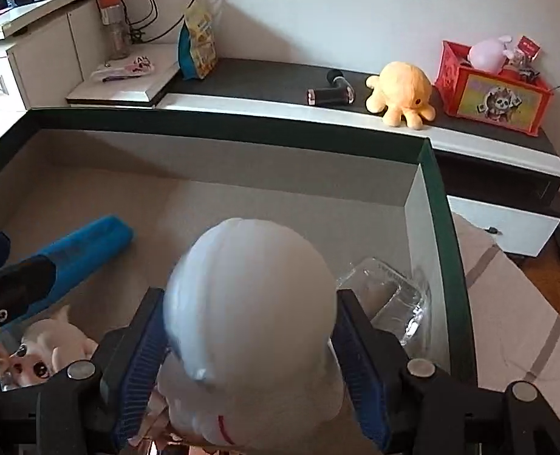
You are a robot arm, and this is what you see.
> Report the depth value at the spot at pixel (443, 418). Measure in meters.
0.062 m or so.
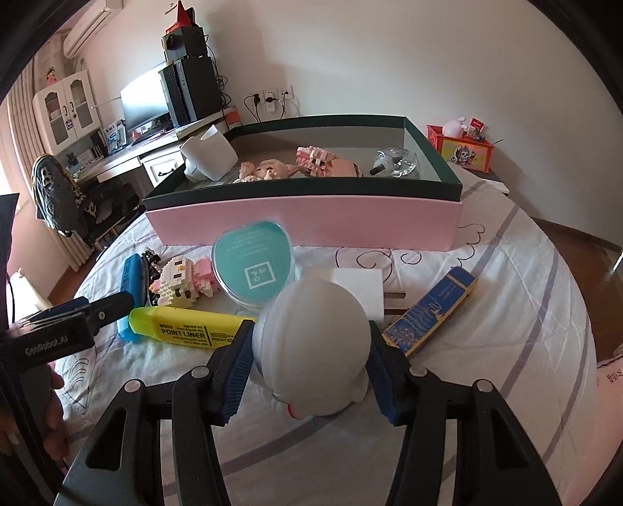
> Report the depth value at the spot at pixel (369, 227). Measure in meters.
0.165 m or so.
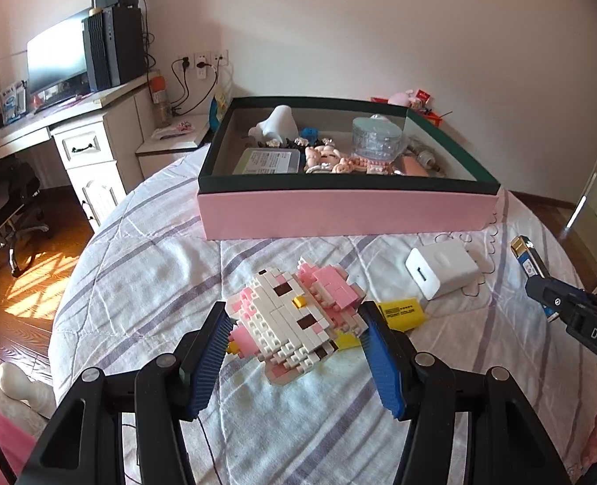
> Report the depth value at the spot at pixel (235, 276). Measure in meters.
0.185 m or so.
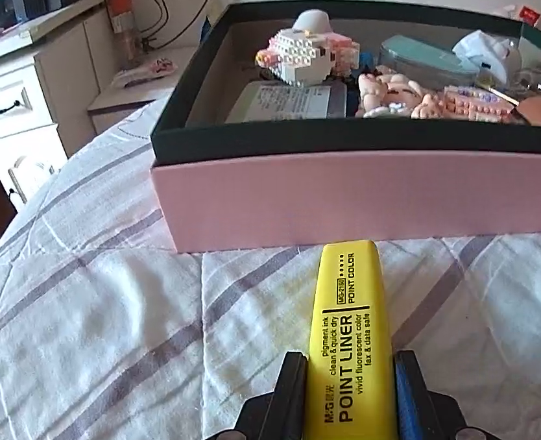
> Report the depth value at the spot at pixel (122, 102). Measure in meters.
0.991 m or so.
